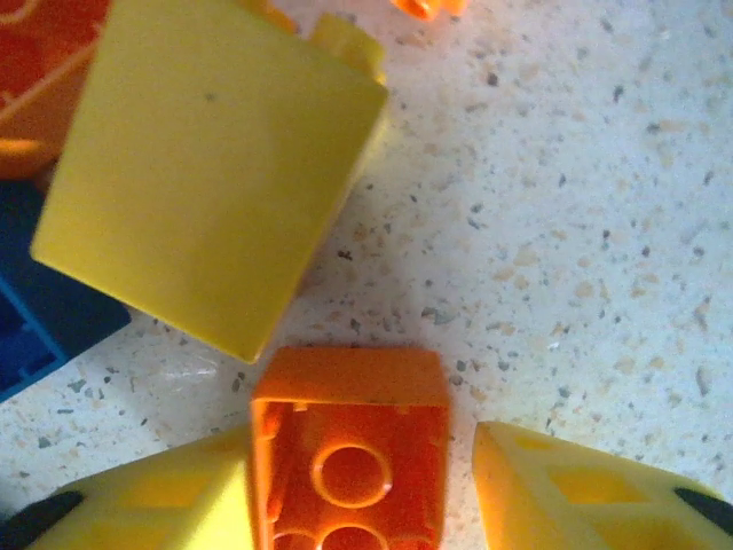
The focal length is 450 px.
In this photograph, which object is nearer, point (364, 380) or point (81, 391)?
point (364, 380)

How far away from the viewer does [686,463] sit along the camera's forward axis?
9.6 cm

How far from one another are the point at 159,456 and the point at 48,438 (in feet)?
0.15

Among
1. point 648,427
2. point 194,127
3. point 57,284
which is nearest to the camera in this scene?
point 194,127

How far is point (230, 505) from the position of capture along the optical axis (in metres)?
0.07

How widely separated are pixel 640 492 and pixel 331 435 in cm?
4.6

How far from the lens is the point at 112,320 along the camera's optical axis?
8.2 centimetres

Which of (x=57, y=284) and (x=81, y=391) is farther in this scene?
(x=81, y=391)

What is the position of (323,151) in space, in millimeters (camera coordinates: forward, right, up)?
(51, -5, 15)

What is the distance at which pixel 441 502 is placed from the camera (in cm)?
7.6

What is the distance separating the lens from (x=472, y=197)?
0.08 metres

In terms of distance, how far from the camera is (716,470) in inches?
3.77

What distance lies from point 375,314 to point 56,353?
5.4 centimetres

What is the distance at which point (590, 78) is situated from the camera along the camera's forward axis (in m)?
0.08

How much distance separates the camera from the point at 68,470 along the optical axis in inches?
4.02

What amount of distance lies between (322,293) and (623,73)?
0.07 meters

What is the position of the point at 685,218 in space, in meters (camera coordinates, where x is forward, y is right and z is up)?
(0.082, 0.059, 0.011)
